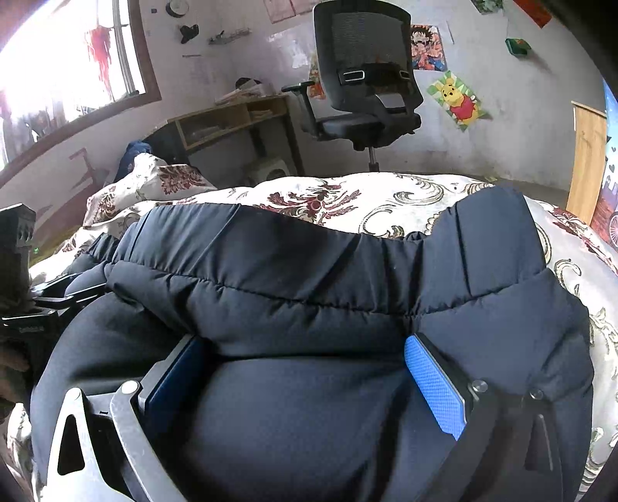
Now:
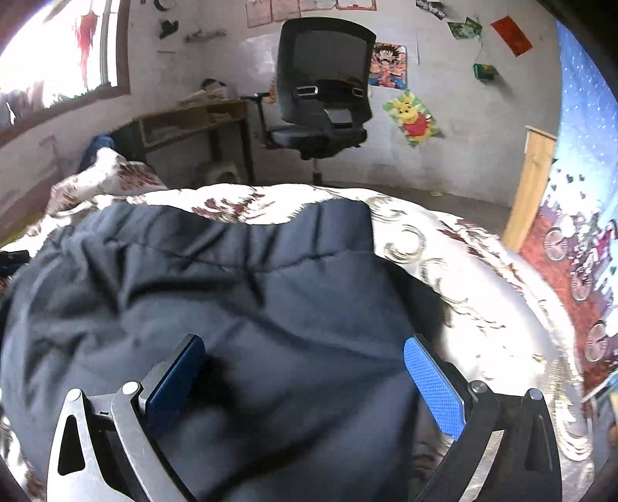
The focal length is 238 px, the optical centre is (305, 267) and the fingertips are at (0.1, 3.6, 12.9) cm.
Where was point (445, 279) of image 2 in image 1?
[581, 285]
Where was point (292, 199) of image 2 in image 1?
[377, 188]
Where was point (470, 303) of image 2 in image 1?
[606, 316]
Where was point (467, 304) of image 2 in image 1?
[604, 316]
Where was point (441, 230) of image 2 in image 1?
[556, 223]
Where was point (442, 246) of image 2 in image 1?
[565, 243]
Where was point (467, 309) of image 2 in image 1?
[605, 321]
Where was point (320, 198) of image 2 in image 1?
[412, 186]
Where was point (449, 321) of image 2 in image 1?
[593, 338]
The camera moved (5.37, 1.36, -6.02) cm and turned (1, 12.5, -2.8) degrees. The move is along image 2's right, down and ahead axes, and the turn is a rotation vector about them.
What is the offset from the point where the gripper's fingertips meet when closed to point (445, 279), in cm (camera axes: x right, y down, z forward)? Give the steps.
Match in image 1: (581, 285)
Lens distortion: too large to triangulate
Estimated depth ≈ 17.6 cm
Right of the camera ≈ 11.8 cm
Down from the camera ≈ 1.0 cm
Offset = (right, down, depth) - fingertips = (11.8, 1.0, 17.6) - (0.1, 3.6, 12.9) = (11.7, -2.6, 4.7) cm
Between the fingers? no
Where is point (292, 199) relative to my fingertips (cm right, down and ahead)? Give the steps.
Match in image 1: (377, 188)
Lens distortion: too large to triangulate
Estimated depth ≈ 34.2 cm
Right of the camera ≈ -1.9 cm
Down from the camera ≈ -10.2 cm
Offset = (right, down, depth) - fingertips = (-1.9, -10.2, 34.2) - (0.1, 3.6, 12.9) = (-2.0, -13.8, 21.3) cm
Between the fingers? no
